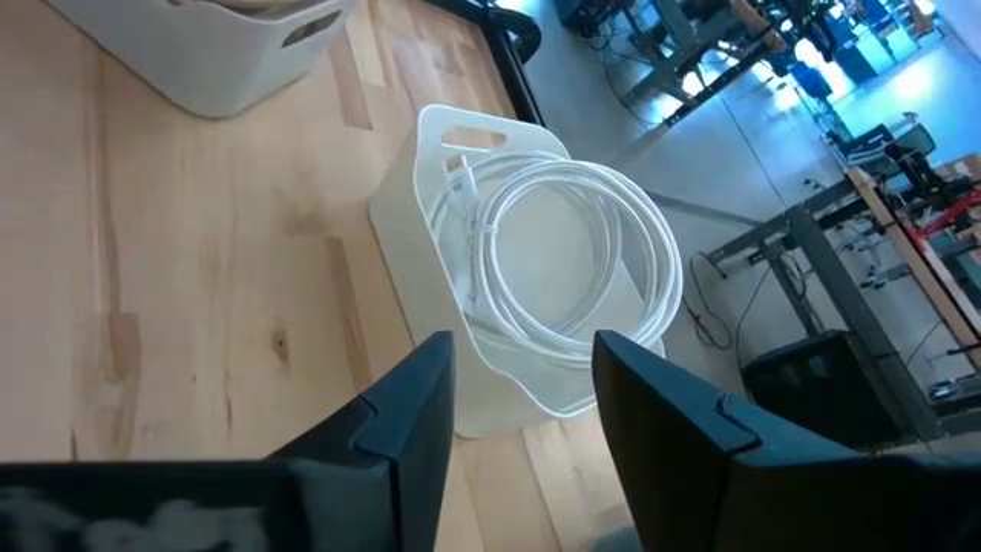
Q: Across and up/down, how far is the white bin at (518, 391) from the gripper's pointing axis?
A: 0.004 m right / 0.082 m down.
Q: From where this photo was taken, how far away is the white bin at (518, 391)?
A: 0.239 m.
